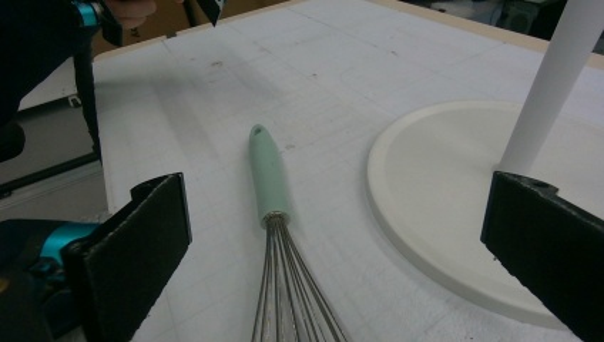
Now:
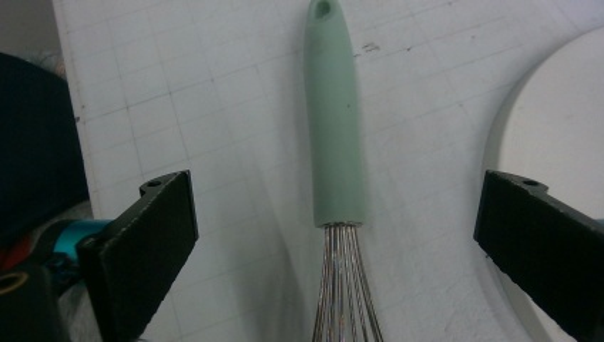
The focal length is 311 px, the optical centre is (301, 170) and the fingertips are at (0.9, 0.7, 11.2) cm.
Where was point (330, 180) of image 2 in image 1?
[265, 196]
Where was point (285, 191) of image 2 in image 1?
[244, 224]
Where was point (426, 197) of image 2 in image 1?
[334, 209]
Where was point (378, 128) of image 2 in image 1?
[299, 182]
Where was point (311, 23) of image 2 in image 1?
[251, 138]
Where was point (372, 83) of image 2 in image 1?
[292, 162]
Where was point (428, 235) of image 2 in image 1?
[340, 229]
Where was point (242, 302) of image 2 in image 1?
[219, 293]
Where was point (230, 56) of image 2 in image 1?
[207, 166]
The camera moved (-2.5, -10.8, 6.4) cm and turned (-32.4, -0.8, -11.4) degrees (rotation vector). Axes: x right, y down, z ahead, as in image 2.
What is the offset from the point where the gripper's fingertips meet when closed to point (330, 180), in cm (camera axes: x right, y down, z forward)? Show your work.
Same point in image 1: (265, 196)
Lens distortion: small
With the camera's turn undone = (265, 196) rotated by (32.4, 0.8, 11.4) degrees = (280, 0)
Parallax in y = 0 − 180 = -180 px
Pixels from centre = 0 − 170 = -170 px
Depth = (focal length × move down − pixels from centre × move ahead) ÷ parallax = (311 × (-10.8) − (-170) × 6.4) ÷ (-180) = (-3358.8 − (-1088)) ÷ (-180) = -2270.8 ÷ (-180) = 12.6 cm
Right of the camera = (x − centre x) × depth ÷ focal length = (330 − 301) × 12.6 ÷ 311 = 1.2 cm
Down from the camera = (y − centre y) × depth ÷ focal length = (180 − 170) × 12.6 ÷ 311 = 0.4 cm
From the fingertips = (right, down, depth) − fingertips = (1.2, 0.4, 12.6) − (0.9, 0.7, 11.2) = (0.3, -0.3, 1.4) cm
Between the fingers? maybe
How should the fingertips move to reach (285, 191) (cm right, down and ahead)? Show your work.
Same point in image 1: (244, 224)
Lens distortion: small
With the camera's turn undone = (244, 224) rotated by (32.4, 0.8, 11.4) degrees = (253, 29)
Parallax in y = 29 − 191 = -162 px
Pixels from centre = 29 − 170 = -141 px
Depth = (focal length × move down − pixels from centre × move ahead) ÷ parallax = (311 × (-10.8) − (-141) × 6.4) ÷ (-162) = (-3358.8 − (-902.4)) ÷ (-162) = -2456.4 ÷ (-162) = 15.2 cm
Right of the camera = (x − centre x) × depth ÷ focal length = (285 − 301) × 15.2 ÷ 311 = -0.8 cm
Down from the camera = (y − centre y) × depth ÷ focal length = (191 − 170) × 15.2 ÷ 311 = 1.0 cm
From the fingertips = (right, down, depth) − fingertips = (-0.8, 1.0, 15.2) − (0.9, 0.7, 11.2) = (-1.7, 0.3, 4.0) cm
Between the fingers? no
